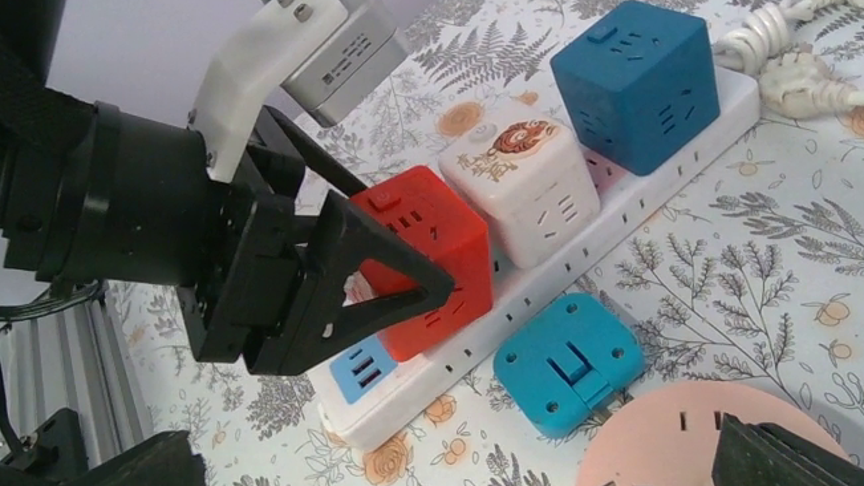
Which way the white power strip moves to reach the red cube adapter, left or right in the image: left.
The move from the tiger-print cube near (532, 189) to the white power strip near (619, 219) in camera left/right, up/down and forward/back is 5.2cm right, 1.1cm down and 4.2cm forward.
